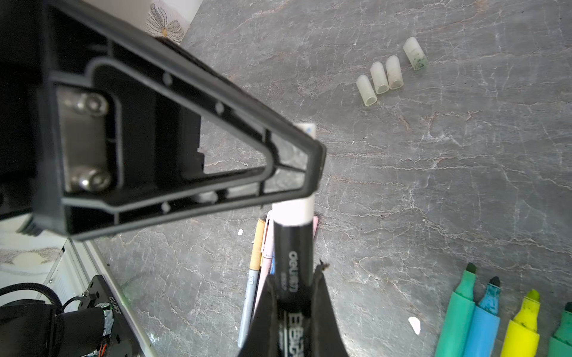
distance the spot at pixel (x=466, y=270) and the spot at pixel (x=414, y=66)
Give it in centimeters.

20.8

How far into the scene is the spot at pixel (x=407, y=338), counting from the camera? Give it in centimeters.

17.9

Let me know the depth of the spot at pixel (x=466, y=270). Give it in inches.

6.7

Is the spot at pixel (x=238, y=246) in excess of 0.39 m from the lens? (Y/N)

N

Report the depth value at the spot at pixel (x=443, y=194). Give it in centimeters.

19.7

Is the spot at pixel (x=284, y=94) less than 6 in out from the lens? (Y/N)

N

